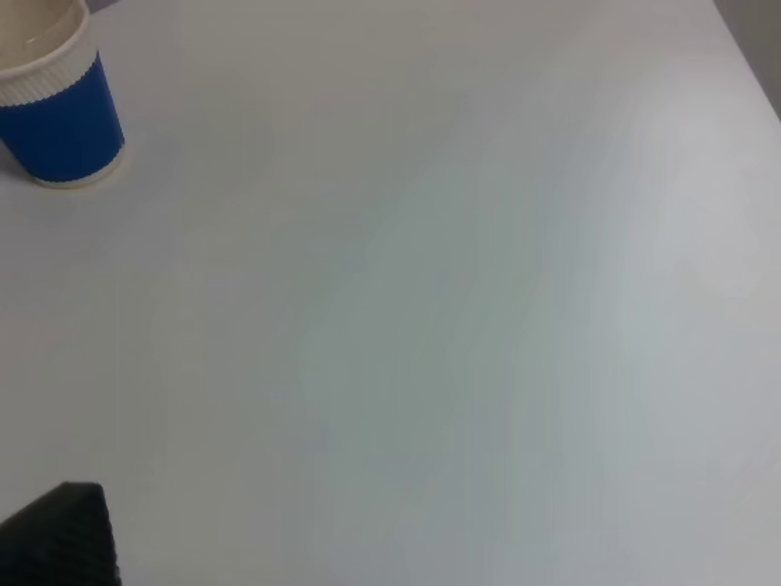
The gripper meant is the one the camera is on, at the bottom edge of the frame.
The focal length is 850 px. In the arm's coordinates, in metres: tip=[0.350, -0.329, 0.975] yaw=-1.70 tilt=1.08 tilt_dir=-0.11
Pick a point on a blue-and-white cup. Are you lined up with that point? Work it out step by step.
Blue-and-white cup: at (55, 105)
Going straight down, the gripper lands: below the image
Offset right in the image: about -0.207 m
Offset up in the image: about 0.317 m
Image right, in the arm's axes = (cos(yaw), sin(yaw)) = (cos(-1.70), sin(-1.70)) = (-0.129, -0.992)
Image up, in the arm's axes = (-sin(yaw), cos(yaw)) = (0.992, -0.129)
Move = offset right * image right + offset up * image up = -0.207 * (-0.129, -0.992) + 0.317 * (0.992, -0.129) = (0.341, 0.164) m
Goal = tip + move = (0.350, -0.329) + (0.341, 0.164) = (0.691, -0.165) m
Length of the move = sqrt(0.341^2 + 0.164^2) = 0.378 m
Lined up (within 0.02 m)? 0.378 >= 0.02, so no
